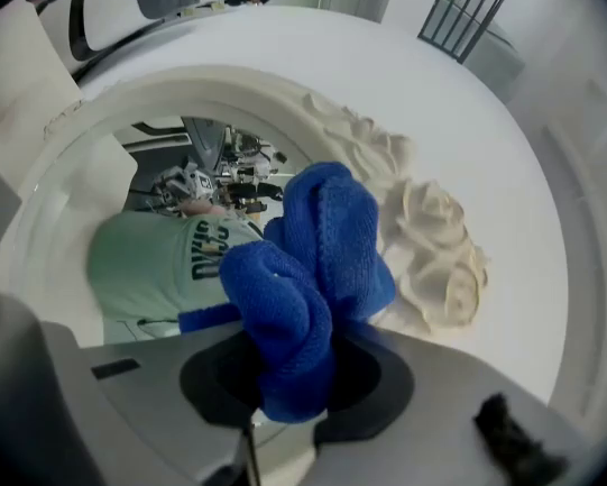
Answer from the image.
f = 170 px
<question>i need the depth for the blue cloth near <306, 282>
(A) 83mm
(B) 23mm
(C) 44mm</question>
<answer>A</answer>
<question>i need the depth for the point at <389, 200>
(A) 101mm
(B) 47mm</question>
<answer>A</answer>
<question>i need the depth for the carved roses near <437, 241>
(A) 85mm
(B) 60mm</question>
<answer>A</answer>
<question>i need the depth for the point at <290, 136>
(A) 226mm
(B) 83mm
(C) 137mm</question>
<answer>C</answer>
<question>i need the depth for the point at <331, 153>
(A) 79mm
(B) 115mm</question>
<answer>B</answer>
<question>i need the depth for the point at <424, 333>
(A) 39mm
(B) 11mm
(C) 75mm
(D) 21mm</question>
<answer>C</answer>
